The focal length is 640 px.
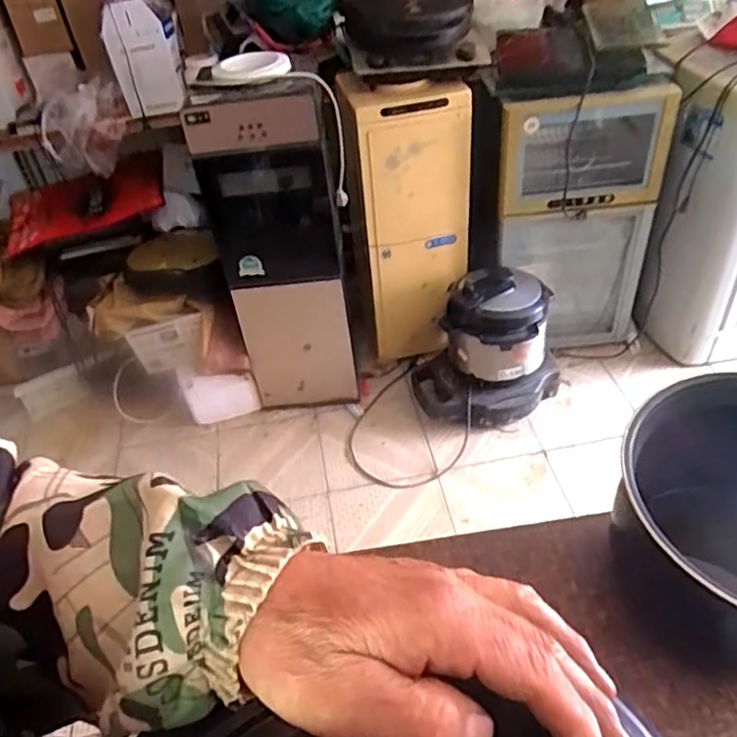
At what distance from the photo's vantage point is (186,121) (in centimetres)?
132.1

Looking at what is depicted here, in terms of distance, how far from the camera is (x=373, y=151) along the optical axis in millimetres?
1579

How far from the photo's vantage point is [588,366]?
2021 millimetres

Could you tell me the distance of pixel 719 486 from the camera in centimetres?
62.5

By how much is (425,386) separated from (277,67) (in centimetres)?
99.9

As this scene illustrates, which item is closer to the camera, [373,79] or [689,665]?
[689,665]

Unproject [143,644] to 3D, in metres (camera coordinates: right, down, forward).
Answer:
(-0.085, 0.104, 0.241)

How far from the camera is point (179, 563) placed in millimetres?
249

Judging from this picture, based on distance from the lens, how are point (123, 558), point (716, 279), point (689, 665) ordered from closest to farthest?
point (123, 558) < point (689, 665) < point (716, 279)

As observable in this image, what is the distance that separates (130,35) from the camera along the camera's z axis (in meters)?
1.60

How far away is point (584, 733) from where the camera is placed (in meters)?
0.24

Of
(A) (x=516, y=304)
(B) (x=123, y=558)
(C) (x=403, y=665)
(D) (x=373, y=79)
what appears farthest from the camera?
(A) (x=516, y=304)

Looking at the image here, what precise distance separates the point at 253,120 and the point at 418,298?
803 millimetres

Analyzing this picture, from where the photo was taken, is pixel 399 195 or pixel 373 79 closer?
pixel 373 79

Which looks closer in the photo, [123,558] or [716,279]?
[123,558]

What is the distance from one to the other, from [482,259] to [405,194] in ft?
0.95

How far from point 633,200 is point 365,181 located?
0.70 metres

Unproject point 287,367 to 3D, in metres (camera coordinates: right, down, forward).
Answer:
(-0.236, -0.003, 1.857)

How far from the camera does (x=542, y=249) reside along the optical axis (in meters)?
2.07

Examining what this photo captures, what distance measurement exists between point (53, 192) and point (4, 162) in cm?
16.2

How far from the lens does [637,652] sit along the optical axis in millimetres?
590

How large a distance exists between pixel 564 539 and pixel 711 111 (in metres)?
1.33

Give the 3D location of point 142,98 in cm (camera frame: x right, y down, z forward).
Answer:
(-61.2, -73.1, 170.8)
